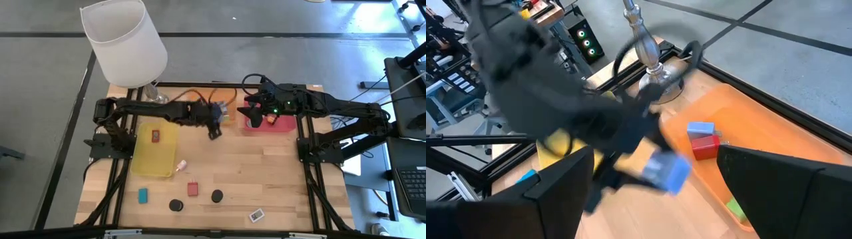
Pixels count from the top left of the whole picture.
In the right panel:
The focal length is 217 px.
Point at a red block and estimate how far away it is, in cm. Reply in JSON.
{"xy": [706, 146], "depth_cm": 42.8}
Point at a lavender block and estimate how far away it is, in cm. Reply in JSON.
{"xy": [700, 129], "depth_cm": 45.5}
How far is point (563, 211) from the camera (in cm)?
7.3
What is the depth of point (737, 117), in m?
0.49
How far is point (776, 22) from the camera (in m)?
1.94
